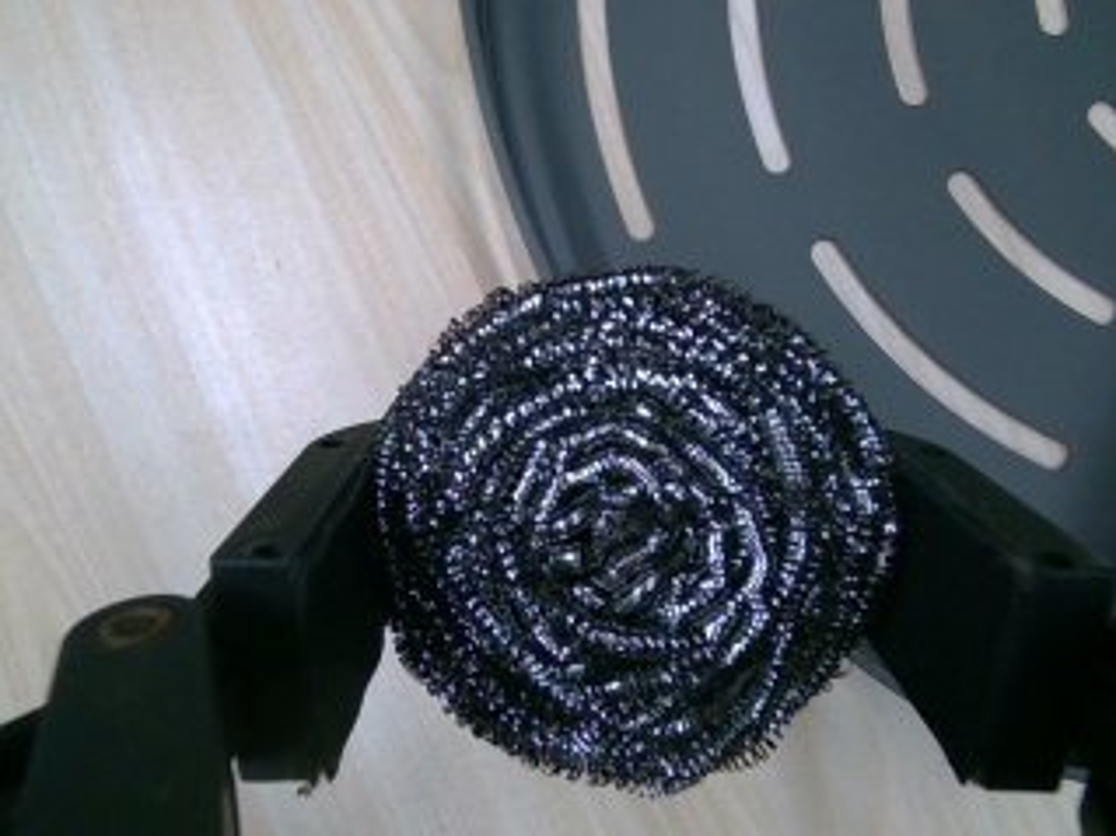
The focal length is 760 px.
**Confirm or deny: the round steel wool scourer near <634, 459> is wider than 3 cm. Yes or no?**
yes

